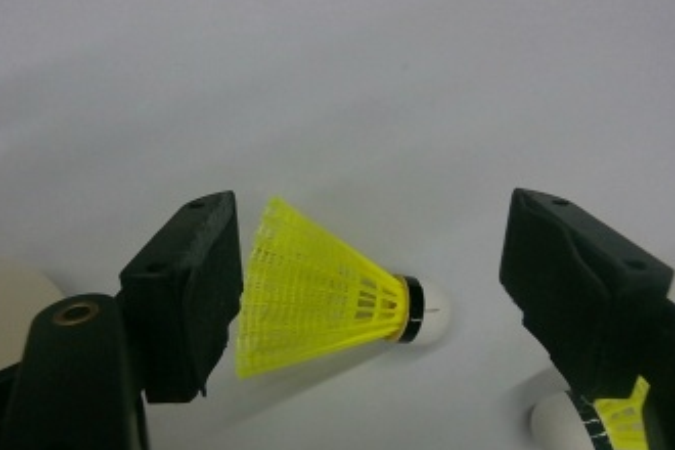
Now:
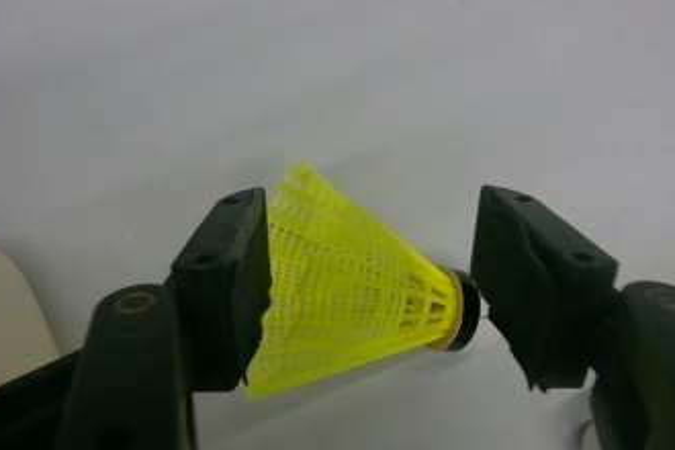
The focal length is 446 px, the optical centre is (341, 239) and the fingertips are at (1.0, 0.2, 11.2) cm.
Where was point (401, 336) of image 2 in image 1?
[362, 327]
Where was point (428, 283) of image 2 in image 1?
[380, 283]
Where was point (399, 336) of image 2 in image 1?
[360, 327]
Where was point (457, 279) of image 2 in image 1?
[405, 281]
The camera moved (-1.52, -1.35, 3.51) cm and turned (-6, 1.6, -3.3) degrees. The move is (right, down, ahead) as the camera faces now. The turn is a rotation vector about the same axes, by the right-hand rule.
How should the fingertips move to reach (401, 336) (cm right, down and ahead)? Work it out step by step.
Match in image 1: (362, 327)
Lens distortion: small
Without the rotation = (362, 327) rotated by (6, -1.6, 3.3) degrees = (346, 280)
Disparity in y = 280 − 336 = -56 px
Pixels from centre = 280 − 239 = 41 px
Depth = (focal length × move down − pixels from centre × move ahead) ÷ disparity = (446 × (-1.35) − 41 × 3.51) ÷ (-56) = (-602.1 − 143.91) ÷ (-56) = -746.01 ÷ (-56) = 13.3 cm
Right of the camera = (x − centre x) × depth ÷ focal length = (401 − 341) × 13.3 ÷ 446 = 1.8 cm
Down from the camera = (y − centre y) × depth ÷ focal length = (336 − 239) × 13.3 ÷ 446 = 2.9 cm
From the fingertips = (right, down, depth) − fingertips = (1.8, 2.9, 13.3) − (1.0, 0.2, 11.2) = (0.8, 2.7, 2.1) cm
Is that point where the fingertips would close? no
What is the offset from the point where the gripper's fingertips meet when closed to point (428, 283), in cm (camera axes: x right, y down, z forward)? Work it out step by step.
Match in image 1: (380, 283)
Lens distortion: small
Without the rotation = (380, 283) rotated by (6, -1.6, 3.3) degrees = (366, 238)
Disparity in x = 366 − 428 = -62 px
Pixels from centre = 366 − 341 = 25 px
Depth = (focal length × move right − pixels from centre × move ahead) ÷ disparity = (446 × (-1.52) − 25 × 3.51) ÷ (-62) = (-677.92 − 87.75) ÷ (-62) = -765.67 ÷ (-62) = 12.3 cm
Right of the camera = (x − centre x) × depth ÷ focal length = (428 − 341) × 12.3 ÷ 446 = 2.4 cm
Down from the camera = (y − centre y) × depth ÷ focal length = (283 − 239) × 12.3 ÷ 446 = 1.2 cm
From the fingertips = (right, down, depth) − fingertips = (2.4, 1.2, 12.3) − (1.0, 0.2, 11.2) = (1.4, 1.0, 1.1) cm
Is that point where the fingertips would close? maybe
